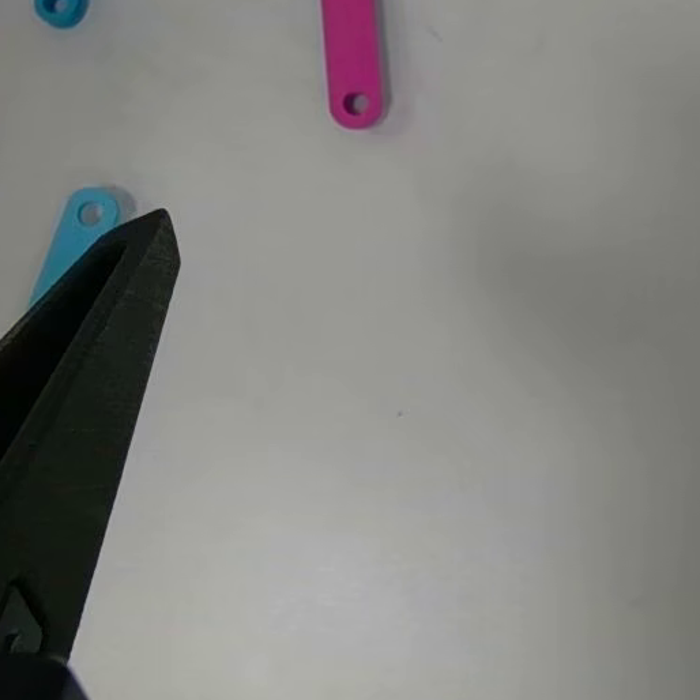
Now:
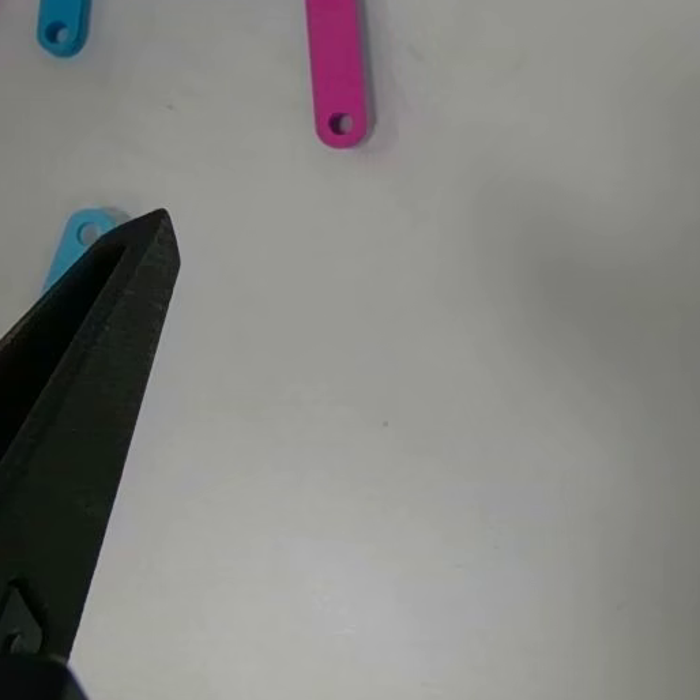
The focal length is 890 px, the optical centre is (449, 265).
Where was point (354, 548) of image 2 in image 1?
[367, 541]
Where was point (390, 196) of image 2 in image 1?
[405, 179]
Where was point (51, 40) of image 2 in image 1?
[49, 9]
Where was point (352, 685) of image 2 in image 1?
[364, 682]
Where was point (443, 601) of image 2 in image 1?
[458, 596]
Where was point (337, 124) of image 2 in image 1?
[350, 104]
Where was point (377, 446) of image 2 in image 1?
[391, 436]
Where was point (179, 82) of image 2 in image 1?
[184, 56]
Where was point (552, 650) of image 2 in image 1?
[569, 646]
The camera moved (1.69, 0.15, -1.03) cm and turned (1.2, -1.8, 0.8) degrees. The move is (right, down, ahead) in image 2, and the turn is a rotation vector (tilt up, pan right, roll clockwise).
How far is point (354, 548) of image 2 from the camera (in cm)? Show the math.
Match in image 1: (367, 541)
Lens distortion: small
Corrected for the turn = (367, 541) rotated by (-1.2, 1.8, -0.8) degrees = (399, 562)
Disparity in x = 399 - 354 = 45 px
Pixels from centre = 399 - 449 = -50 px
Depth = (focal length * move right - pixels from centre * move ahead) / disparity = (890 * 1.69 - (-50) * (-1.03)) / 45 = (1504.1 - 51.5) / 45 = 1452.6 / 45 = 32.3 cm
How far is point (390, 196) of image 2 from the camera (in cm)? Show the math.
Match in image 1: (405, 179)
Lens distortion: small
Corrected for the turn = (405, 179) rotated by (-1.2, 1.8, -0.8) degrees = (432, 198)
Disparity in x = 432 - 390 = 42 px
Pixels from centre = 432 - 449 = -17 px
Depth = (focal length * move right - pixels from centre * move ahead) / disparity = (890 * 1.69 - (-17) * (-1.03)) / 42 = (1504.1 - 17.51) / 42 = 1486.59 / 42 = 35.4 cm
